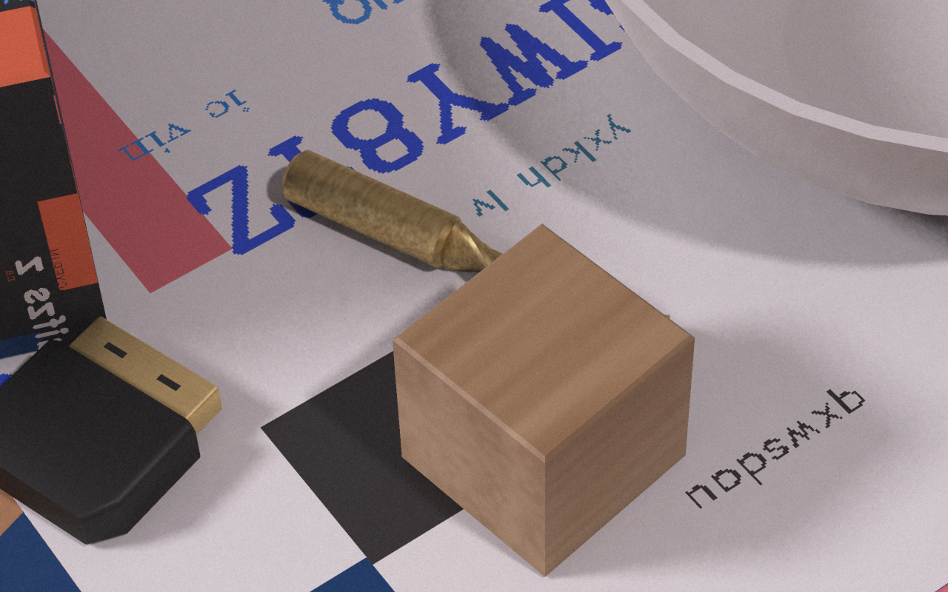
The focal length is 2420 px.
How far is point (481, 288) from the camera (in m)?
0.402
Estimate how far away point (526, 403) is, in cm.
38.7
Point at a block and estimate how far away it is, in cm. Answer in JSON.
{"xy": [543, 397], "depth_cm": 38.8}
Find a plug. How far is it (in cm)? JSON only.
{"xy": [100, 430], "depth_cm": 41.6}
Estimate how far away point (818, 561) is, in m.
0.409
